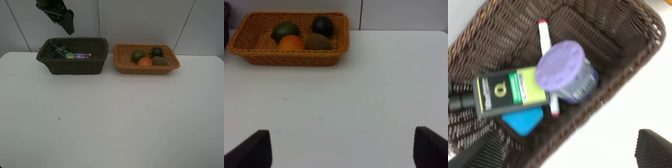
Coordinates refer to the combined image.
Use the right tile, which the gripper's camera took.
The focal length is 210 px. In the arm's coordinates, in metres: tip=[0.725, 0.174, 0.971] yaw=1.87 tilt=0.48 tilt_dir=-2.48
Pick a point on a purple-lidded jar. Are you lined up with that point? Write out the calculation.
Purple-lidded jar: at (560, 64)
Going straight down, the gripper lands at: (583, 117)
Error right in the image ≈ -0.026 m
Error up in the image ≈ 0.060 m
Image right, in the arm's axes = (cos(yaw), sin(yaw)) = (cos(1.87), sin(1.87)) = (-0.295, 0.956)
Image up, in the arm's axes = (-sin(yaw), cos(yaw)) = (-0.956, -0.295)
Move = error right * image right + error up * image up = -0.026 * (-0.295, 0.956) + 0.060 * (-0.956, -0.295) = (-0.050, -0.043) m
Target = tip + move = (0.725, 0.174) + (-0.050, -0.043) = (0.675, 0.131) m
Length of the move = sqrt((-0.050)^2 + (-0.043)^2) = 0.066 m
Lined up (within 0.02 m)? 0.066 >= 0.02, so no
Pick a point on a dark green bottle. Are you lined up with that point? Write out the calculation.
Dark green bottle: at (507, 92)
Going straight down, the gripper lands at: (583, 117)
Error right in the image ≈ -0.100 m
Error up in the image ≈ 0.029 m
Image right, in the arm's axes = (cos(yaw), sin(yaw)) = (cos(1.87), sin(1.87)) = (-0.295, 0.956)
Image up, in the arm's axes = (-sin(yaw), cos(yaw)) = (-0.956, -0.295)
Move = error right * image right + error up * image up = -0.100 * (-0.295, 0.956) + 0.029 * (-0.956, -0.295) = (0.002, -0.104) m
Target = tip + move = (0.725, 0.174) + (0.002, -0.104) = (0.727, 0.070) m
Length of the move = sqrt(0.002^2 + (-0.104)^2) = 0.104 m
Lined up (within 0.02 m)? 0.104 >= 0.02, so no
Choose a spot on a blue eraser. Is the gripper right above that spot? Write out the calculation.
Blue eraser: at (523, 121)
Going straight down, the gripper lands at: (583, 117)
Error right in the image ≈ -0.091 m
Error up in the image ≈ -0.012 m
Image right, in the arm's axes = (cos(yaw), sin(yaw)) = (cos(1.87), sin(1.87)) = (-0.295, 0.956)
Image up, in the arm's axes = (-sin(yaw), cos(yaw)) = (-0.956, -0.295)
Move = error right * image right + error up * image up = -0.091 * (-0.295, 0.956) + (-0.012) * (-0.956, -0.295) = (0.038, -0.083) m
Target = tip + move = (0.725, 0.174) + (0.038, -0.083) = (0.763, 0.091) m
Length of the move = sqrt(0.038^2 + (-0.083)^2) = 0.091 m
Lined up (within 0.02 m)? 0.091 >= 0.02, so no
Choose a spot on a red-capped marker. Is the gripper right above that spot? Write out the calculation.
Red-capped marker: at (546, 45)
Going straight down, the gripper lands at: (583, 117)
Error right in the image ≈ -0.059 m
Error up in the image ≈ 0.099 m
Image right, in the arm's axes = (cos(yaw), sin(yaw)) = (cos(1.87), sin(1.87)) = (-0.295, 0.956)
Image up, in the arm's axes = (-sin(yaw), cos(yaw)) = (-0.956, -0.295)
Move = error right * image right + error up * image up = -0.059 * (-0.295, 0.956) + 0.099 * (-0.956, -0.295) = (-0.077, -0.086) m
Target = tip + move = (0.725, 0.174) + (-0.077, -0.086) = (0.648, 0.088) m
Length of the move = sqrt((-0.077)^2 + (-0.086)^2) = 0.115 m
Lined up (within 0.02 m)? 0.115 >= 0.02, so no
